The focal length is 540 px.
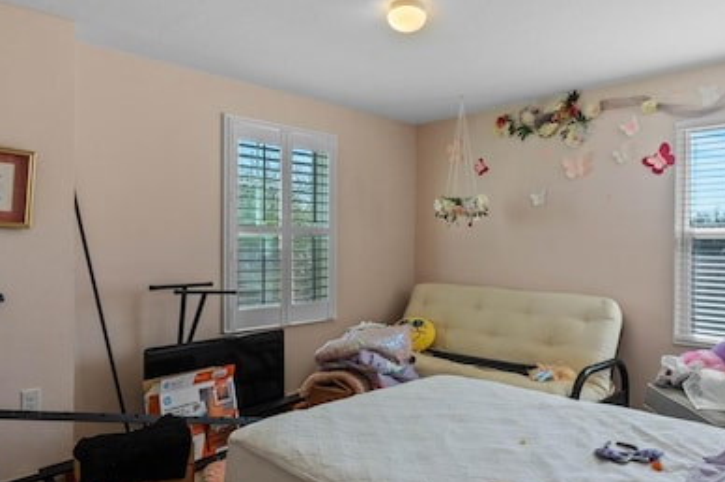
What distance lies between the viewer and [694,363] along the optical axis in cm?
279

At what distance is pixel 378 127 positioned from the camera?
4732mm

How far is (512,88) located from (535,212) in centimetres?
96

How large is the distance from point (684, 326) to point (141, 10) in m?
3.64

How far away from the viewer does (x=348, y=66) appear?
3.44 meters

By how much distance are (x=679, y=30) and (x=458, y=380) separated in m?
2.18

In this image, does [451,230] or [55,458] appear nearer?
[55,458]

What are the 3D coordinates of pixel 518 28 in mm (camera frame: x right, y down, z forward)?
(832, -1115, 2781)

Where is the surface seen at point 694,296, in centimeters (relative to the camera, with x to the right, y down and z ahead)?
(216, 36, 332)

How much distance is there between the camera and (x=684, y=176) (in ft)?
11.0

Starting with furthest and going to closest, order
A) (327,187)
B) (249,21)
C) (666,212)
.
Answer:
1. (327,187)
2. (666,212)
3. (249,21)

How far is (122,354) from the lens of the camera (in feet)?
10.9

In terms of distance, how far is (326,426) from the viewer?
210 centimetres

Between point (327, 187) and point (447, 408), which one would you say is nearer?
point (447, 408)

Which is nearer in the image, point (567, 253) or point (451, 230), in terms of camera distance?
point (567, 253)

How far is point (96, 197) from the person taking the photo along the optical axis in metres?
3.23

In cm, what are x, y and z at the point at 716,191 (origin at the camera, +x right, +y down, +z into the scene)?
(226, -31, 324)

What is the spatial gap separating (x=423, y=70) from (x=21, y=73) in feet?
7.21

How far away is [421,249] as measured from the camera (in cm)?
502

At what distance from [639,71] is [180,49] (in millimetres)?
2875

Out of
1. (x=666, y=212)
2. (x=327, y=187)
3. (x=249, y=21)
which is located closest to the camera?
(x=249, y=21)

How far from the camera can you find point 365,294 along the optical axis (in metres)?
4.64

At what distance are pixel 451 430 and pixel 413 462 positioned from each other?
0.34m
